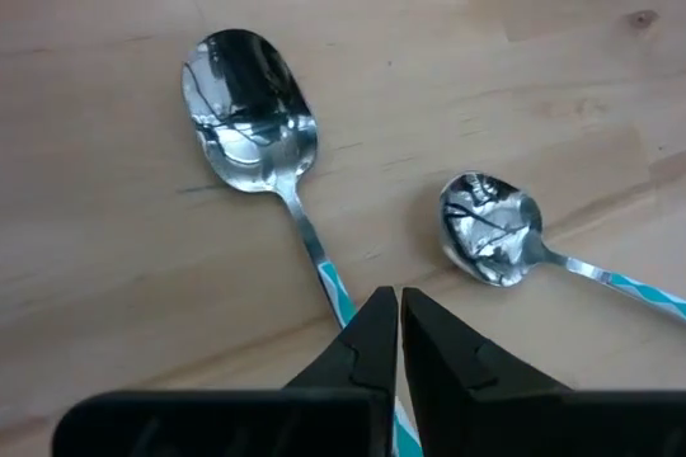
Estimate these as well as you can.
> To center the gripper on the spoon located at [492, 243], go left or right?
I'm going with right.
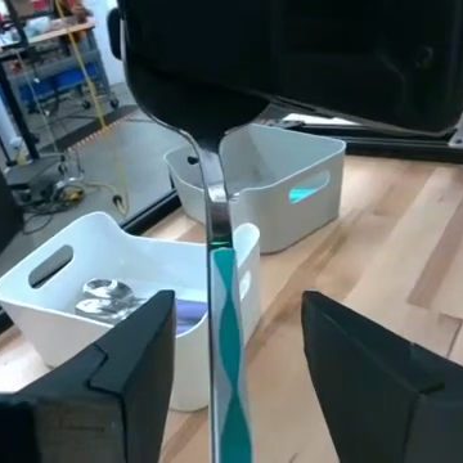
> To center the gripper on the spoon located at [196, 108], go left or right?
I'm going with left.
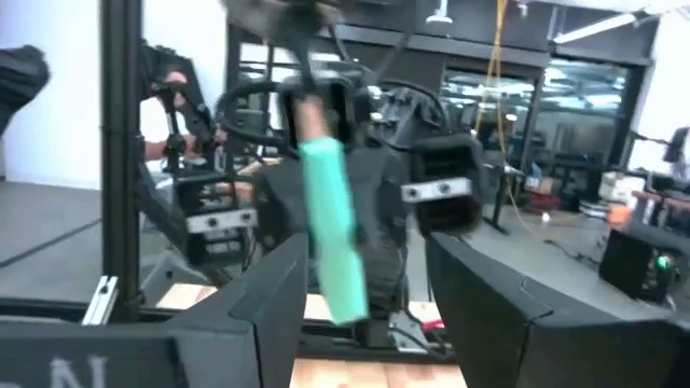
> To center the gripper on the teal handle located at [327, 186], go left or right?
I'm going with left.
